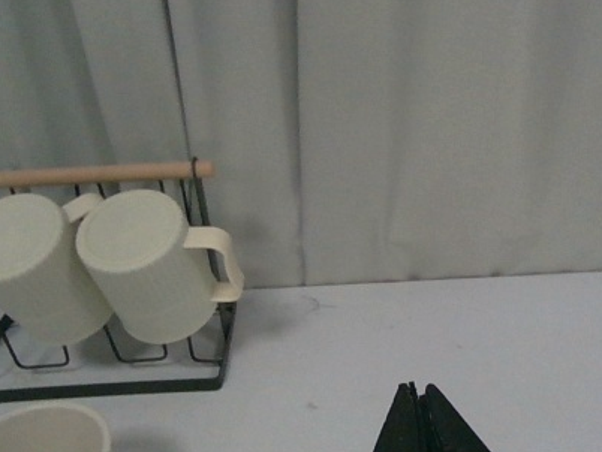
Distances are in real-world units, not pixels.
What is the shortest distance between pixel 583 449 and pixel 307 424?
20.4 cm

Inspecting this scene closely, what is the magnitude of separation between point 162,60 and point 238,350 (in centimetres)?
25.3

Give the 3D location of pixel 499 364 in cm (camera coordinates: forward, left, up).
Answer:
(49.3, -17.0, -11.9)

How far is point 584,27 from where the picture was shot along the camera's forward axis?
45.7 centimetres

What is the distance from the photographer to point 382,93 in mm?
488

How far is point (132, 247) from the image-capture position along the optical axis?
1.339 feet

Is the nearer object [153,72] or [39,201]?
[39,201]

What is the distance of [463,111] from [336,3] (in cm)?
13.7

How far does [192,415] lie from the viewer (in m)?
0.47

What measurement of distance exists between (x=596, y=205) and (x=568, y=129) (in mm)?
92

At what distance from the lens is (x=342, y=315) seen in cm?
57.2

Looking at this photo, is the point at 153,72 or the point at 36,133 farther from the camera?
the point at 36,133

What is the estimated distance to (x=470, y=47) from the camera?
467 mm

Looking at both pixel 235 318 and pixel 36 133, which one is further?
pixel 235 318

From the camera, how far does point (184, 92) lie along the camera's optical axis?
0.49m

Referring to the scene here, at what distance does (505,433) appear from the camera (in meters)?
0.43

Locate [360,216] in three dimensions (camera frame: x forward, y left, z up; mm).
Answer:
(557, -56, 9)

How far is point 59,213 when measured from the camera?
42.8 centimetres

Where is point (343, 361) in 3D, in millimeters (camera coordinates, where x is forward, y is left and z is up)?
(513, -37, -118)

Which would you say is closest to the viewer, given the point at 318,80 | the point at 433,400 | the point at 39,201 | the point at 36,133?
the point at 433,400

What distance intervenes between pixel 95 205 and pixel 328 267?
243 millimetres

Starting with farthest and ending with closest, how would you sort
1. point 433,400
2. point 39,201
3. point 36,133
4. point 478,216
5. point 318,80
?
point 478,216 → point 36,133 → point 318,80 → point 39,201 → point 433,400

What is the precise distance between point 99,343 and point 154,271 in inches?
6.76
